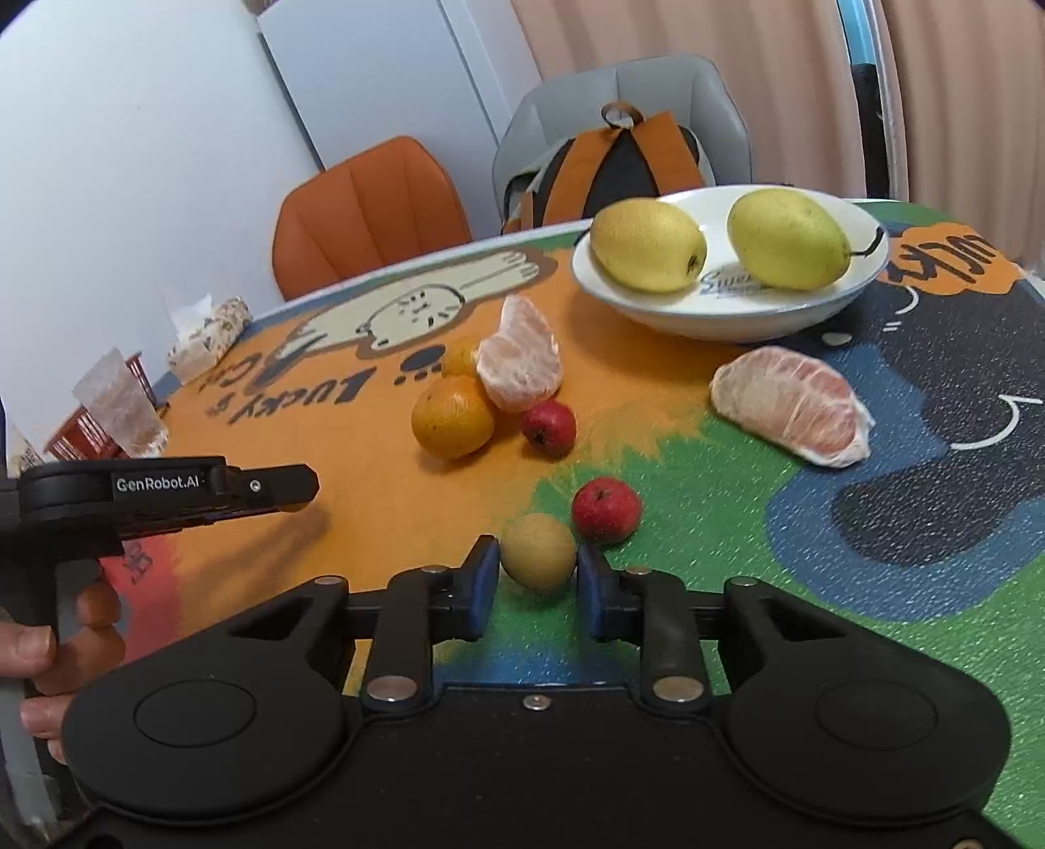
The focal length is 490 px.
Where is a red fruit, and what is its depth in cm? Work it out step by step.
Position in the image: (607, 510)
Opposite edges: (572, 500), (639, 523)
Span in the image = √((639 - 572)² + (523 - 500)²) = 71 px
Actual span ≈ 2.7 cm
Depth = focal length × actual span / span in the image = 490 × 2.7 / 71 = 18.6 cm
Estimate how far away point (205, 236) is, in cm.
82.0
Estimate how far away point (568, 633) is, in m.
0.165
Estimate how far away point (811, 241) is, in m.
0.222
